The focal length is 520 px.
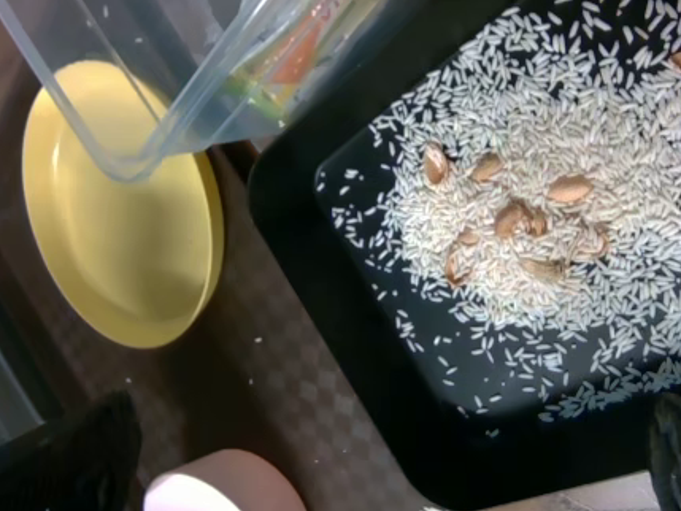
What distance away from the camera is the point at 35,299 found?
46.0 cm

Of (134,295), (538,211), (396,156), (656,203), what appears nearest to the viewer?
(656,203)

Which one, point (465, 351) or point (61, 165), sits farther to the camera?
point (61, 165)

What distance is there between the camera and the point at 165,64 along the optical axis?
0.821 ft

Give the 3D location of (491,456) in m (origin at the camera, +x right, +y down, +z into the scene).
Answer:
(0.074, 0.098, 0.247)

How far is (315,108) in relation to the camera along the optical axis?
0.717ft

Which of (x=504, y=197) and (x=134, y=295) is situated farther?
(x=134, y=295)

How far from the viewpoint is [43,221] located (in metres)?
0.396

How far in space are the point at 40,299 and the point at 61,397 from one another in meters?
0.085

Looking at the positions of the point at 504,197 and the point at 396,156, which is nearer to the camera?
the point at 504,197

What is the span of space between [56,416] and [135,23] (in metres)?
0.345

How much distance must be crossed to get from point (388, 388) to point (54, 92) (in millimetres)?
190

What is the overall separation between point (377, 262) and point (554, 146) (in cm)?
10.4

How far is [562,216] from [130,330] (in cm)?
30.0

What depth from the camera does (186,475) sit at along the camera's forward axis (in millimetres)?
336

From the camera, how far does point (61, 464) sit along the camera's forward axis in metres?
0.079

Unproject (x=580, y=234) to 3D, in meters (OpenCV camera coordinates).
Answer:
(0.098, -0.009, 0.203)

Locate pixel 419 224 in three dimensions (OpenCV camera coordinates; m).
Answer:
(0.038, -0.015, 0.244)

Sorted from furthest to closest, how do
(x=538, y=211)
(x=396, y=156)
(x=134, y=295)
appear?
(x=134, y=295) > (x=396, y=156) > (x=538, y=211)

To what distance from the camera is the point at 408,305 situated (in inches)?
10.21

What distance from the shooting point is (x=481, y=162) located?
218mm

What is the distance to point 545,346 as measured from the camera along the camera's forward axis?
224mm

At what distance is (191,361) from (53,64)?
220 millimetres
